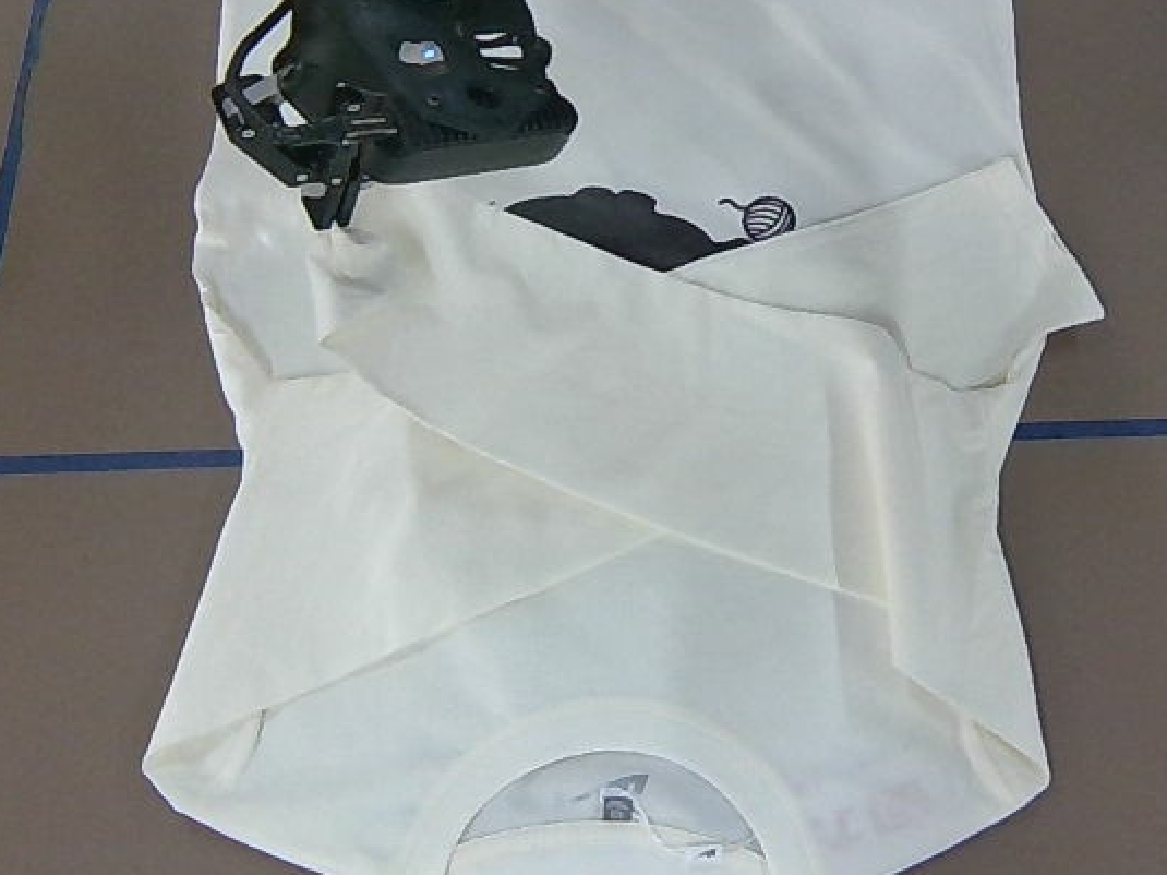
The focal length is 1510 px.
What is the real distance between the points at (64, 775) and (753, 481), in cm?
37.4
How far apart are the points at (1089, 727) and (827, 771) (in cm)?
13.8
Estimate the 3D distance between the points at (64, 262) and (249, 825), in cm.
33.5
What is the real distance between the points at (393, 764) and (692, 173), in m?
0.363
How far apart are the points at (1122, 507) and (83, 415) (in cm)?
57.1
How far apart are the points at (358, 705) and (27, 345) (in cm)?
28.5
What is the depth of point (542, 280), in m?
0.856
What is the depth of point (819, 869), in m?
0.735
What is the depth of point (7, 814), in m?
0.741
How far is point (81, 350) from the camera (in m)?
0.844
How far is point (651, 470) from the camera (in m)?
0.821
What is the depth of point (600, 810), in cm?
75.0
